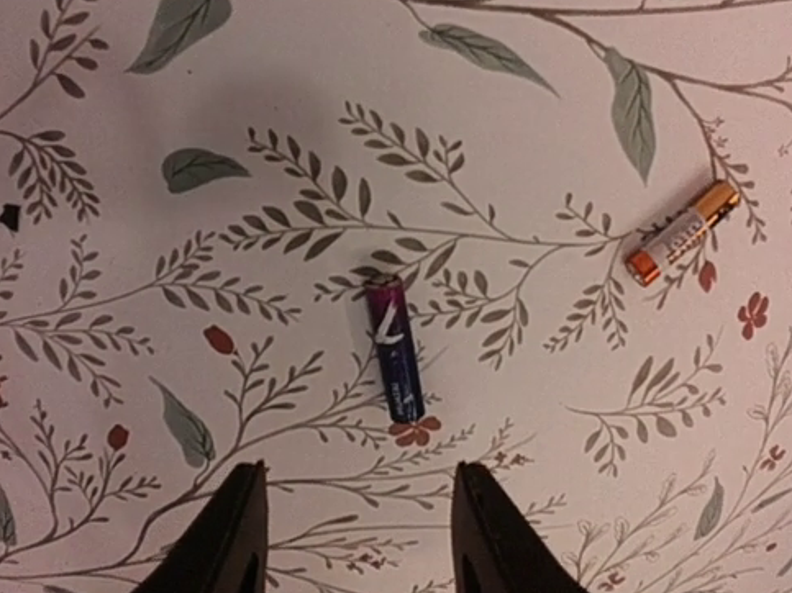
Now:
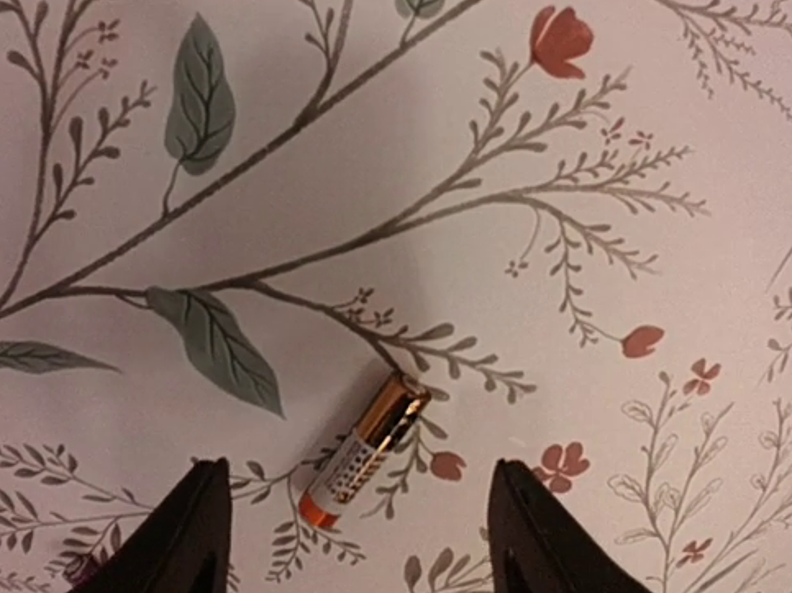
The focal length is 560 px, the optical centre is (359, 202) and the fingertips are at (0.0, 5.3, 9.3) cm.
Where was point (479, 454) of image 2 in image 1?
[725, 276]
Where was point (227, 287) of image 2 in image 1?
[656, 74]
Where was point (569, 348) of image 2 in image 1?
[787, 221]
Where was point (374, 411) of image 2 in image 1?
[708, 199]
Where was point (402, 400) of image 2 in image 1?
[729, 197]
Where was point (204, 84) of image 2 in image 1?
out of view
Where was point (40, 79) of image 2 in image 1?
out of view
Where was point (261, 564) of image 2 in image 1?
[552, 325]
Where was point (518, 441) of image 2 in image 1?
[745, 278]
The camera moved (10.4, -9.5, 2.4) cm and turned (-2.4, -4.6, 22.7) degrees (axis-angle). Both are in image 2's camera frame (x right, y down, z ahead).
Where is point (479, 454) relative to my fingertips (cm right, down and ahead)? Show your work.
Match in image 1: (725, 276)
Lens distortion: too large to triangulate
Estimated depth ≈ 12.6 cm
Right of the camera ≈ 2.9 cm
Down from the camera ≈ 6.2 cm
Offset = (right, down, depth) − fingertips = (2.9, 6.2, 12.6) − (0.0, 5.3, 9.3) = (2.9, 0.9, 3.3) cm
Is that point where the fingertips would close? no
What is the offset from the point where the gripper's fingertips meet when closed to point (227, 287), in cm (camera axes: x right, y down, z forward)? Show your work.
Match in image 1: (656, 74)
Lens distortion: too large to triangulate
Estimated depth ≈ 11.5 cm
Right of the camera = (x − centre x) × depth / focal length = (227 − 359) × 11.5 / 560 = -2.7 cm
Down from the camera = (y − centre y) × depth / focal length = (287 − 202) × 11.5 / 560 = 1.7 cm
Offset = (right, down, depth) − fingertips = (-2.7, 1.7, 11.5) − (0.0, 5.3, 9.3) = (-2.7, -3.6, 2.2) cm
Is that point where the fingertips would close? no
